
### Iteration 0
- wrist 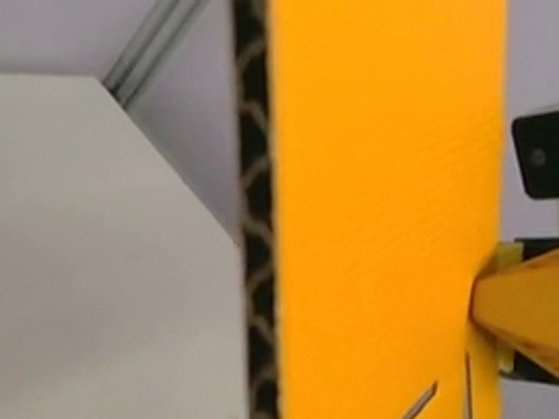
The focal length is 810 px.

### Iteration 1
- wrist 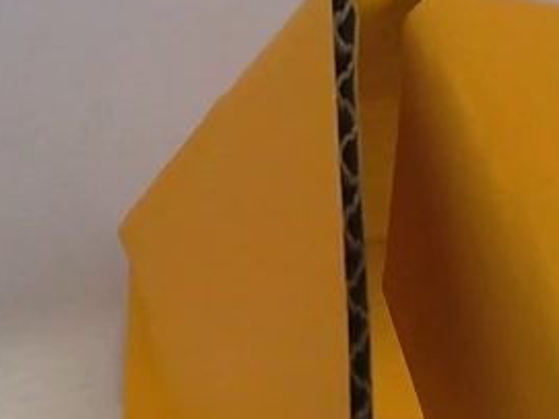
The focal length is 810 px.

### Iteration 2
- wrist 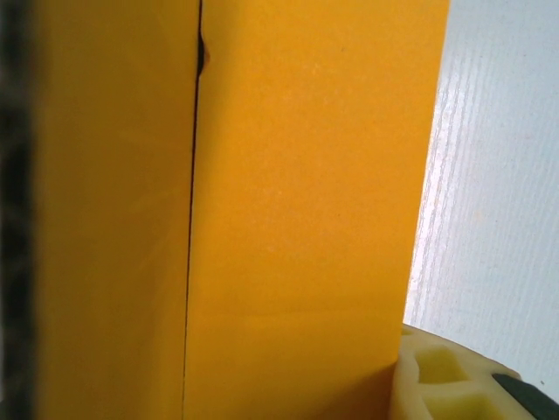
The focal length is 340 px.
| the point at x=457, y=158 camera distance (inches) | 6.6 |
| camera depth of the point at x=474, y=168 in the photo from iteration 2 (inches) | 6.6 |
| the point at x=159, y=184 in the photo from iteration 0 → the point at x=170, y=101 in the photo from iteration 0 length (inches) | 5.3 |
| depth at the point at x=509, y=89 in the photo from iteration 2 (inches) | 6.5 |
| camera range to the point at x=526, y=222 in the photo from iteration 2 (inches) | 6.8 |
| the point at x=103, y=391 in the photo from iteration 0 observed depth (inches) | 21.9 |
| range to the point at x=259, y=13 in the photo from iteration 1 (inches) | 6.9 |
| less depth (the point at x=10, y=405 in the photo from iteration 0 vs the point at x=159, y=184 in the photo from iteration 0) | point at x=10, y=405 in the photo from iteration 0 |
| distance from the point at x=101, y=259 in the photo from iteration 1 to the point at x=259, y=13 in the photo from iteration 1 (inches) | 2.4 |
